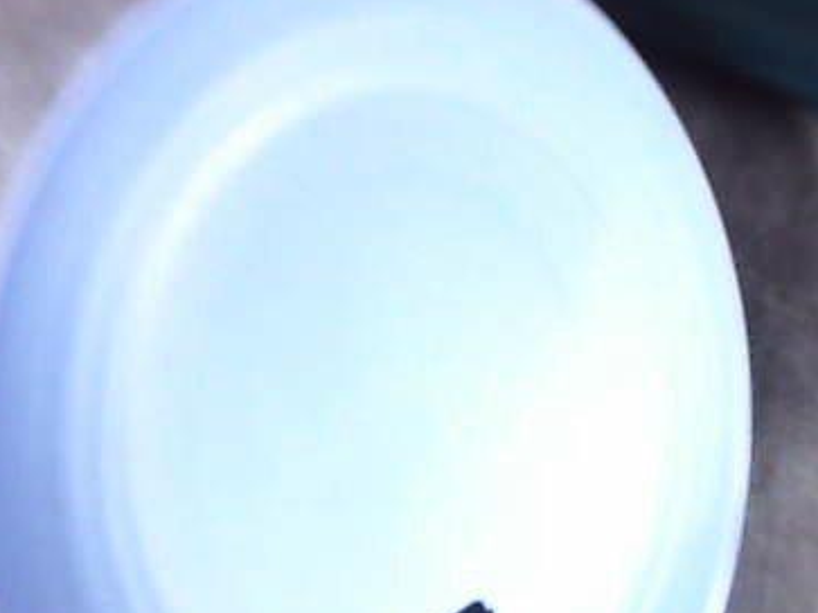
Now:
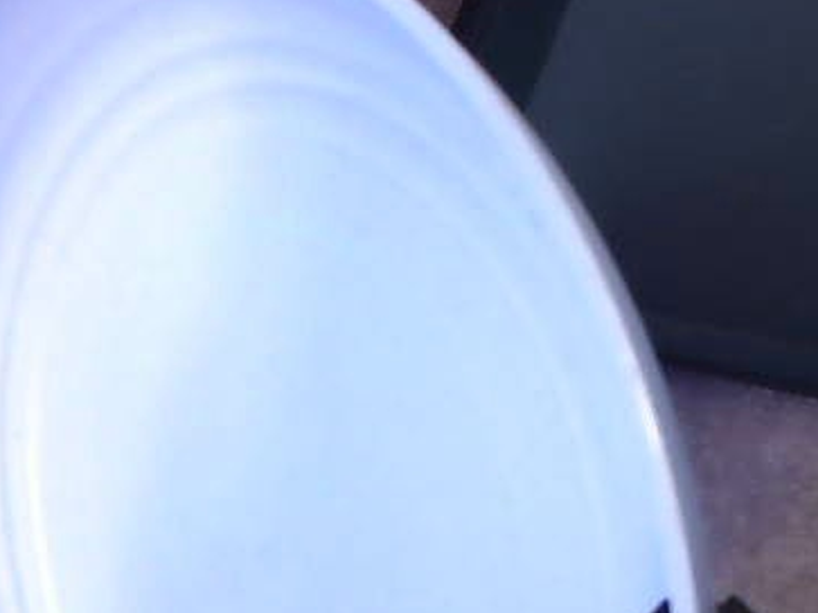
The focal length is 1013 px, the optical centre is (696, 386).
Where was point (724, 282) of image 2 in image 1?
out of view
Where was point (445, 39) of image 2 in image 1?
moved
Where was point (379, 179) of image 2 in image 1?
out of view
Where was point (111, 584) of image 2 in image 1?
out of view
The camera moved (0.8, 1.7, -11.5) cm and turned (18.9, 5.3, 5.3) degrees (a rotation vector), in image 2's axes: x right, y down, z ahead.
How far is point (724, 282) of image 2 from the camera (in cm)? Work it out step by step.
Match in image 1: out of view, so can't triangulate
Depth ~ 30.3 cm
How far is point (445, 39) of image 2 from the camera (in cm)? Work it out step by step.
Match in image 1: it moved, so can't triangulate
Depth ~ 11.2 cm
